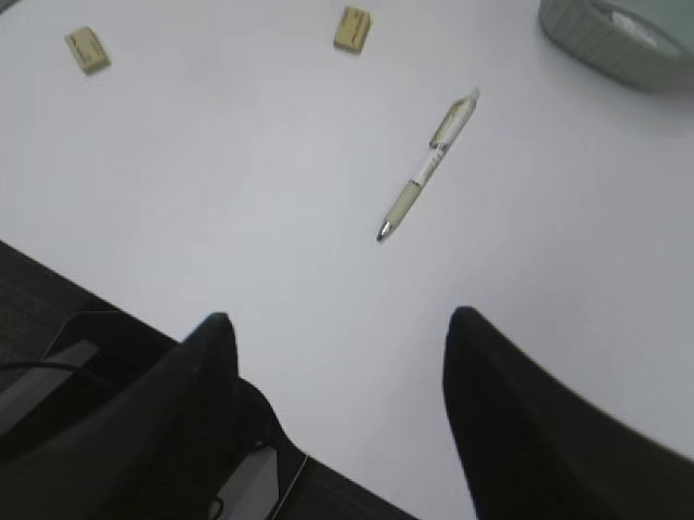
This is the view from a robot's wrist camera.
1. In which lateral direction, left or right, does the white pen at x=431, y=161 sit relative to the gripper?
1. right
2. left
1.
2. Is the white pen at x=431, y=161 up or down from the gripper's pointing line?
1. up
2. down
2.
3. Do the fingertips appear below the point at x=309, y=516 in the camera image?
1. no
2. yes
1.
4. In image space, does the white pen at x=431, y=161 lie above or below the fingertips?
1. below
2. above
2.
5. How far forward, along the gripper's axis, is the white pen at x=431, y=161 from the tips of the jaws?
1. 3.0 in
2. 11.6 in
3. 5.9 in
2.
